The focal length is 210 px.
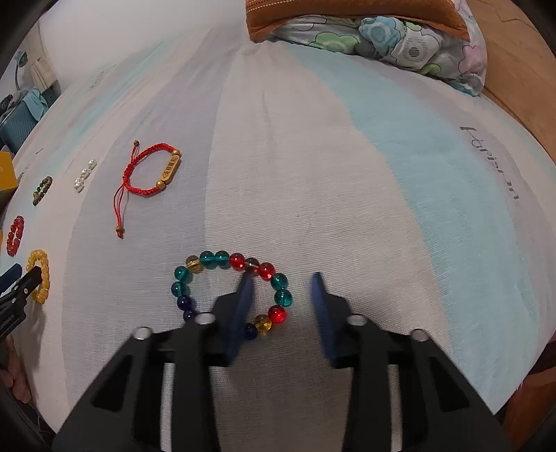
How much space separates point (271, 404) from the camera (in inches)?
3.29

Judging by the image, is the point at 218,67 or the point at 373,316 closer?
the point at 373,316

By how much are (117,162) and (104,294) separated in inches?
5.83

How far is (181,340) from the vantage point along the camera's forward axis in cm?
6.2

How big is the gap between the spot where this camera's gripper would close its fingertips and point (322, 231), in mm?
41

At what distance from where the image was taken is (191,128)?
198 millimetres

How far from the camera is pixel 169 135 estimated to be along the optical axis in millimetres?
194

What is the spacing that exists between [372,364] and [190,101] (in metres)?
0.328

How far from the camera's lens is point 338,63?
35.9 centimetres

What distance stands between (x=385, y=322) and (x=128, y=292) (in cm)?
16.3

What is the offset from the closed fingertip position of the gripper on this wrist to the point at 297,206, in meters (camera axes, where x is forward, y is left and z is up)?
(0.015, -0.008, 0.051)

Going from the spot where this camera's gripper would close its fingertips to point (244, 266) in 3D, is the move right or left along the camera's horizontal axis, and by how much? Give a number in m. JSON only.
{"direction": "left", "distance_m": 0.024}

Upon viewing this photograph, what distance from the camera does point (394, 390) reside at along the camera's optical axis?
0.079 metres

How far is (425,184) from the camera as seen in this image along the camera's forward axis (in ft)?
0.503

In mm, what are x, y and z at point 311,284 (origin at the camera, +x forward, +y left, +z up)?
(116, -16, -32)

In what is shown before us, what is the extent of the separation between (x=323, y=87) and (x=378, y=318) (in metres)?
0.290

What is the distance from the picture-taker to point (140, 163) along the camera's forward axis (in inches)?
6.71

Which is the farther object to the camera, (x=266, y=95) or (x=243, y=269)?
(x=266, y=95)

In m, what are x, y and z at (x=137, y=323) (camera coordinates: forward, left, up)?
(0.102, 0.093, -0.061)

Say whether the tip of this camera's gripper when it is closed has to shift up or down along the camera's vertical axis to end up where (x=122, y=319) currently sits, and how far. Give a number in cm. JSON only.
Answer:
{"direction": "down", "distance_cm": 2.4}

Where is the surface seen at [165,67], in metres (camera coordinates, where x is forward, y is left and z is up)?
(0.405, 0.328, 0.442)

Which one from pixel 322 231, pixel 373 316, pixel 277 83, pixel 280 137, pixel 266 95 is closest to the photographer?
pixel 373 316

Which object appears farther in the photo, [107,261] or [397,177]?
[397,177]

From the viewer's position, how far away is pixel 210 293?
0.379ft

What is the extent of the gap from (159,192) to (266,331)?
132 millimetres

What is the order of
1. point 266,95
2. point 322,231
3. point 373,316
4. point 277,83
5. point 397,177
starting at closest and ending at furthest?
point 373,316 → point 322,231 → point 397,177 → point 266,95 → point 277,83

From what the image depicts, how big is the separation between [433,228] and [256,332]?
140 mm
